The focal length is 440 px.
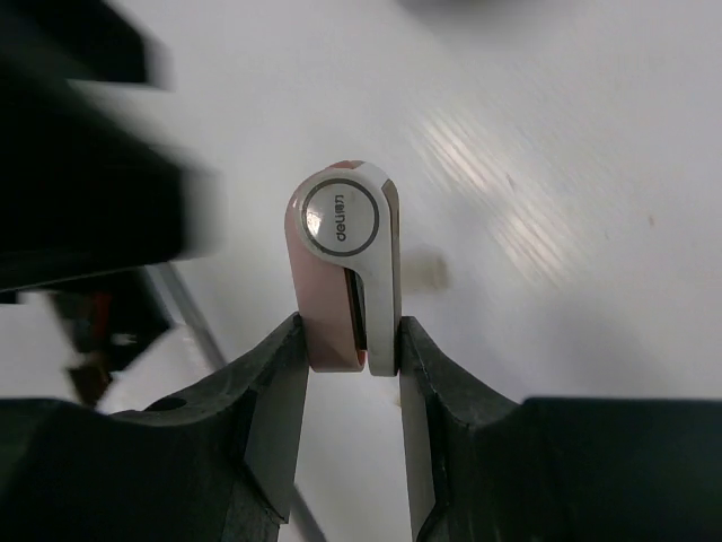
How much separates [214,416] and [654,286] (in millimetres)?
243

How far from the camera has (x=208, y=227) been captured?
350mm

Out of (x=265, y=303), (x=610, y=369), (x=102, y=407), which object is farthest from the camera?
(x=102, y=407)

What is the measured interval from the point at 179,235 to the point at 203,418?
2.6 centimetres

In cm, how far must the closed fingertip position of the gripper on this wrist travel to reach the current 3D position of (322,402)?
17.3

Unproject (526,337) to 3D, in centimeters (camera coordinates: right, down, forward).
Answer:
(9.0, 4.0, 25.6)

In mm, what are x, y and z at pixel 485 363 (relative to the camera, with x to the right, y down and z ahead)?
(68, 57, 264)

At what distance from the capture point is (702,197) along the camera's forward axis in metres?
0.228

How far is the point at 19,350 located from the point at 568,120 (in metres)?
0.518

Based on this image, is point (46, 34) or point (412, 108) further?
point (412, 108)

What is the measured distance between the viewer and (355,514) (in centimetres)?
28.9

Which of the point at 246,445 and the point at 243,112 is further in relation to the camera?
the point at 243,112

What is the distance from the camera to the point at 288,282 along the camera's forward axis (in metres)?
0.319

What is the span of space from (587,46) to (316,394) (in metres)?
0.275

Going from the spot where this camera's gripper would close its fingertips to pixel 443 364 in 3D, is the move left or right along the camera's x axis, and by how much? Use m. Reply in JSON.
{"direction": "right", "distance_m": 0.022}

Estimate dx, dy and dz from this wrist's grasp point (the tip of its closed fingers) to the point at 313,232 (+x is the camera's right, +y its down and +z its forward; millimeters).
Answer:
(-10, -29, -31)

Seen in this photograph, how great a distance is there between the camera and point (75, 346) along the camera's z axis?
396 mm

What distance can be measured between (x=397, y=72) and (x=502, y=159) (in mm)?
95

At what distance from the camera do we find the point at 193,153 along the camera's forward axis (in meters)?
0.361

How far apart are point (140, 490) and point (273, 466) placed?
5.1cm

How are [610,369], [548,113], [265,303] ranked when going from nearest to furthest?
[610,369] → [548,113] → [265,303]

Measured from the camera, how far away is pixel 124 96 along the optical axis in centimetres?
39.7

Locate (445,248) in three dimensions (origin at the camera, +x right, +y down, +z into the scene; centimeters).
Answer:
(4.6, -1.2, 27.7)

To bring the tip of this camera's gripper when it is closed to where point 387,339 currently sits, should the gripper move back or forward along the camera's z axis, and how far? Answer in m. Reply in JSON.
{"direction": "back", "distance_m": 0.022}

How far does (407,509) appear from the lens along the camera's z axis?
27.6 centimetres

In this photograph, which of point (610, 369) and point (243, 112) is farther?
point (243, 112)

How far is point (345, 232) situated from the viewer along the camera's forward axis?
11.6cm
